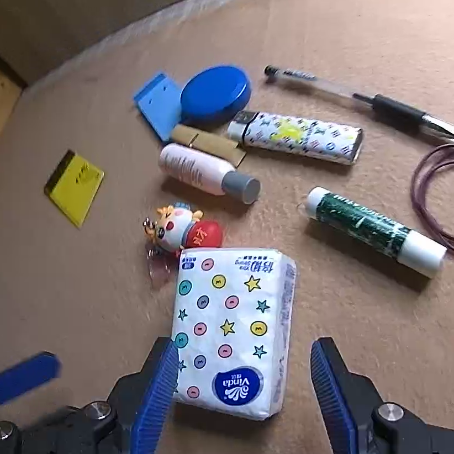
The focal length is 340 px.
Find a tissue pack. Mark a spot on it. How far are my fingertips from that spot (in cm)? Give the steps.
Where the fingertips would meet: at (246, 351), depth ~ 12.9 cm
Tissue pack: at (233, 333), depth ~ 14.3 cm
Ahead = object depth - fingertip depth = 14.3 - 12.9 = 1.4 cm
Right of the fingertips ~ -0.5 cm
Down from the fingertips ~ -0.4 cm
Straight-line distance = sqrt(ahead**2 + right**2 + down**2) = sqrt(1.4**2 + (-0.5)**2 + (-0.4)**2) = 1.5 cm
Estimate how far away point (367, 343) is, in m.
0.146
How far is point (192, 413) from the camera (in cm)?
17.3
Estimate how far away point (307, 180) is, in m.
0.181
